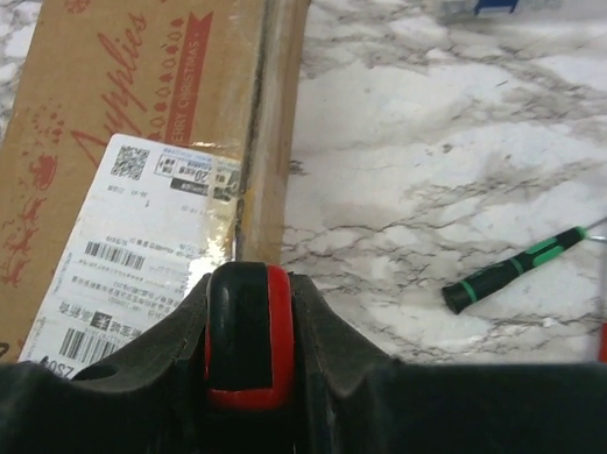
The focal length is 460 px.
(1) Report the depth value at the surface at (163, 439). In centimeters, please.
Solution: 6.5 cm
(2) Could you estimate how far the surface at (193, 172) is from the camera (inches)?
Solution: 8.4 in
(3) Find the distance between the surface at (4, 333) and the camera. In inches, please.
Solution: 7.9 in
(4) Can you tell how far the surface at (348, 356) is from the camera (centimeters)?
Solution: 8.1 cm
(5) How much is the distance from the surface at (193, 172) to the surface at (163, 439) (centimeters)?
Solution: 16.2 cm
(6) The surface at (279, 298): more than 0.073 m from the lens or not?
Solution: yes
